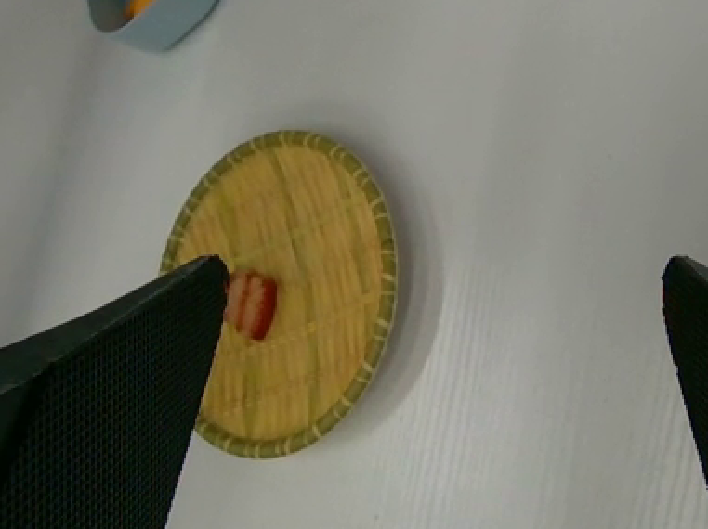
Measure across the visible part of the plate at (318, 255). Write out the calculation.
True span ≈ 17.5 cm
Opposite edges: (252, 140), (319, 439)
Span in the image = √((319 − 252)² + (439 − 140)²) = 306 px
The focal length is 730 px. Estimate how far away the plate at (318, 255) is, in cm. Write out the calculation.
Distance from the camera = focal length × true span / span in the image = 730 × 17.5 / 306 = 41.7 cm
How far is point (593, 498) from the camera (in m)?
0.308
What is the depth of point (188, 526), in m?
0.417
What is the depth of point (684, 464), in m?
0.293
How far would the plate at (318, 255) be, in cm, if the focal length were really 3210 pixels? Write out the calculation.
Distance from the camera = focal length × true span / span in the image = 3210 × 17.5 / 306 = 183.6 cm
